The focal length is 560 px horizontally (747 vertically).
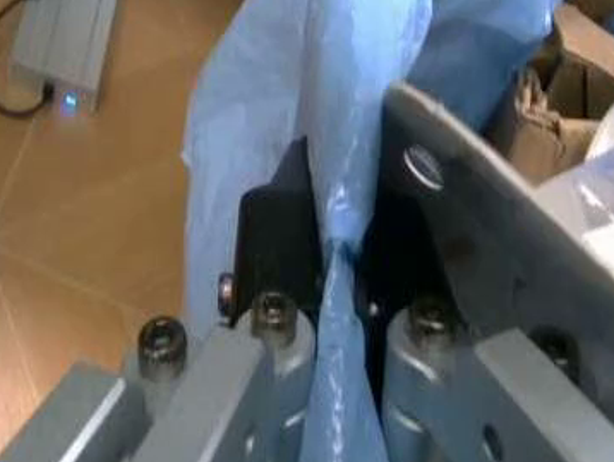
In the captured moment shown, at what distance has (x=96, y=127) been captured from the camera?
0.864m

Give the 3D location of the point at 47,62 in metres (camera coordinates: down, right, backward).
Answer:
(-0.192, -0.397, -0.811)

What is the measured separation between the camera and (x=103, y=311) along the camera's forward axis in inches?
31.05

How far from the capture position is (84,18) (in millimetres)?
864

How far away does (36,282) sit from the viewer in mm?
759

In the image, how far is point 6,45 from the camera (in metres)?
0.833

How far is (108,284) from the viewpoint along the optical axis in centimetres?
80.2

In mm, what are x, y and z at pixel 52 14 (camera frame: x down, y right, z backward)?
(-257, -405, -840)

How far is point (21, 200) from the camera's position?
78.0 cm

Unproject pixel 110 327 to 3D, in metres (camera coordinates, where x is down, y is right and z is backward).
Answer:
(0.102, -0.282, -0.786)

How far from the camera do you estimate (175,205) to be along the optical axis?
2.900 ft

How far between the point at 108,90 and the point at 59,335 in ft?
1.038

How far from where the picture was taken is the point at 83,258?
0.796 m
